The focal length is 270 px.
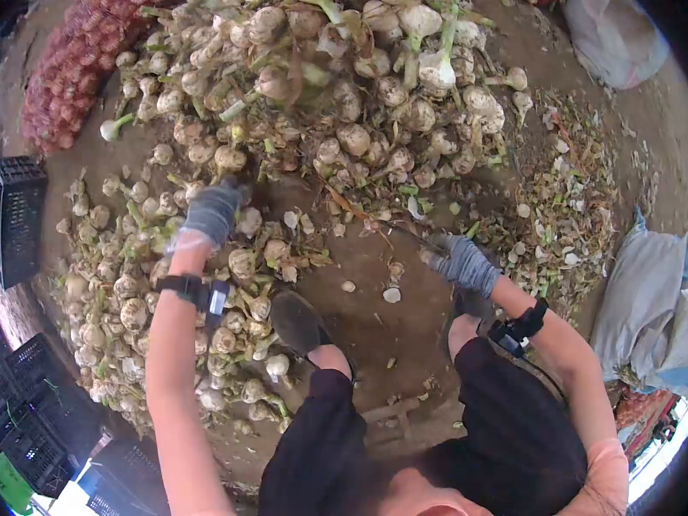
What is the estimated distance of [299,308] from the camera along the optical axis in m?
0.49

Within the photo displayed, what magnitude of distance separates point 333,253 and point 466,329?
287 millimetres

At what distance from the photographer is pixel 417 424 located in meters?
0.58

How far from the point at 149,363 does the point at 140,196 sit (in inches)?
15.96

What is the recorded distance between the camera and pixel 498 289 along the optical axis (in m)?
0.33

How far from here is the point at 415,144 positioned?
414 millimetres

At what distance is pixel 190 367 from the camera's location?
25.1 cm

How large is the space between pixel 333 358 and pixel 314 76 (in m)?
0.46

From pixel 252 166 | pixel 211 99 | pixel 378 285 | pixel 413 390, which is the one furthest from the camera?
pixel 413 390

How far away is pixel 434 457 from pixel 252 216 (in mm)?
611

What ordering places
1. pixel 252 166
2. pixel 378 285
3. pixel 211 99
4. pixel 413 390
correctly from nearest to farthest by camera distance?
1. pixel 211 99
2. pixel 252 166
3. pixel 378 285
4. pixel 413 390

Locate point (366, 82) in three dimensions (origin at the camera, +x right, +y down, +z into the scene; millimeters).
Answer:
(36, -249, 315)

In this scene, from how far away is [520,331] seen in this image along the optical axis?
314 millimetres

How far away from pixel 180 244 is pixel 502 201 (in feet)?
1.82

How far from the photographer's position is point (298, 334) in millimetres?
485

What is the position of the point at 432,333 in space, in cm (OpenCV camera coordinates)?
(19.3, 16.3, 53.6)

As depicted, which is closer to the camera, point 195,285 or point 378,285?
point 195,285

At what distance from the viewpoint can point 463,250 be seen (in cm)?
35.4

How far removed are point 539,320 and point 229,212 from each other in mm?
479

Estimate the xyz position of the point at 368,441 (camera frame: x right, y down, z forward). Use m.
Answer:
(0.079, 0.519, 0.614)

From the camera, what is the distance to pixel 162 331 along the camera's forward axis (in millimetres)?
247

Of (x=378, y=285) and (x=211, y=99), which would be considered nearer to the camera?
(x=211, y=99)
